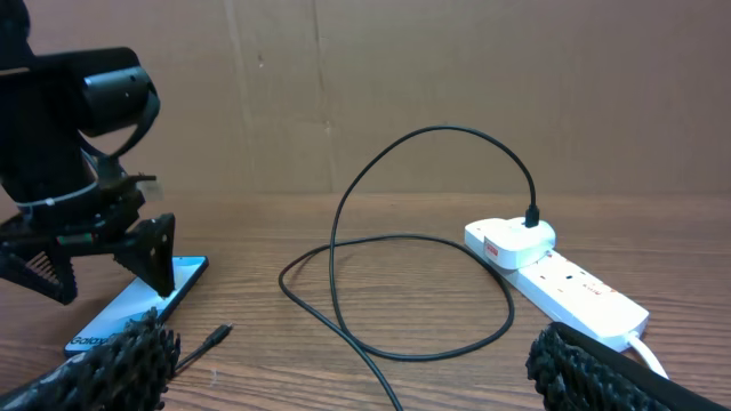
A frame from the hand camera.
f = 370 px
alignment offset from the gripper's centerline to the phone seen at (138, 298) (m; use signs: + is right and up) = -0.25, -0.19
